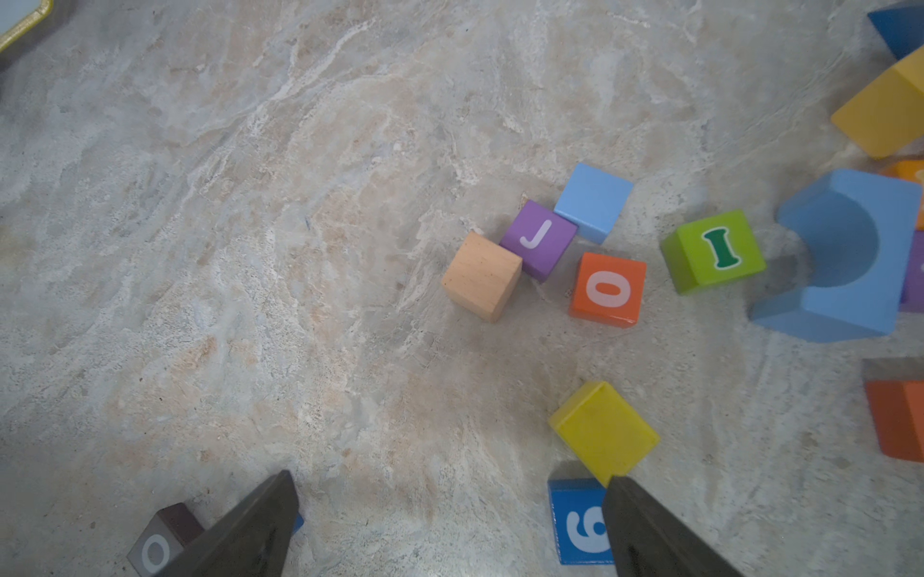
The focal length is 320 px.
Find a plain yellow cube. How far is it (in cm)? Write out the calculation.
Pixel: (601, 427)
Edge pixels: (577, 455), (630, 406)
Size in the image = sqrt((630 - 577)^2 + (455 - 406)^2) = 72 px
True size ≈ 3.0 cm
Distance = focal length * true size / size in the image = 320 * 3.0 / 72 = 13.3 cm
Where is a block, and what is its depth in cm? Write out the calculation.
Pixel: (595, 195)
Edge pixels: (577, 230), (606, 172)
Size in the image = sqrt((606 - 577)^2 + (230 - 172)^2) = 65 px
True size ≈ 3.2 cm
Distance = focal length * true size / size in the image = 320 * 3.2 / 65 = 15.8 cm
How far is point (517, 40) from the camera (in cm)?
21.4
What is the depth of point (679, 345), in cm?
16.2
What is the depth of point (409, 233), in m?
0.203
